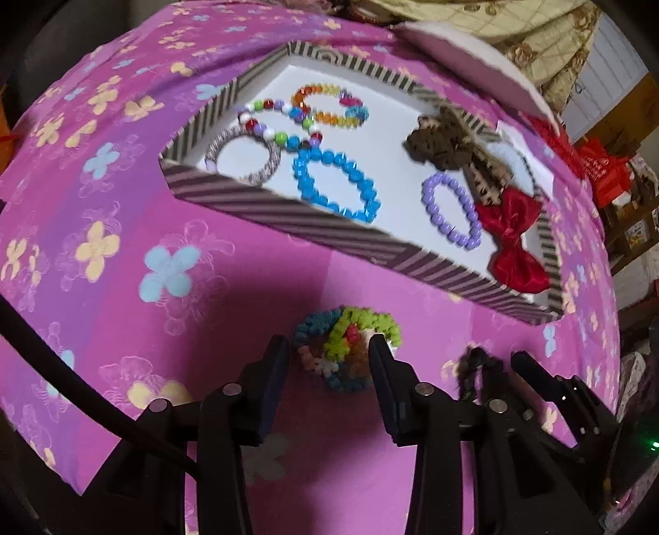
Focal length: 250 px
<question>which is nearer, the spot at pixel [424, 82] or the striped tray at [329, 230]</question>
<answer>The striped tray at [329, 230]</answer>
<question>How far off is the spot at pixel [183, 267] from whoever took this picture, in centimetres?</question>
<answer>12.8 cm</answer>
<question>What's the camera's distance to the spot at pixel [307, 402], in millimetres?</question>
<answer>123 mm</answer>
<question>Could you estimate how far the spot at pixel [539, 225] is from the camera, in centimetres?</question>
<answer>21.0 cm</answer>
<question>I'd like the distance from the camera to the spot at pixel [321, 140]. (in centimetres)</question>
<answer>17.8 cm</answer>
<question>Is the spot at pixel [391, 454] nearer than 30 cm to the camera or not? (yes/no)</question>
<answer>Yes</answer>
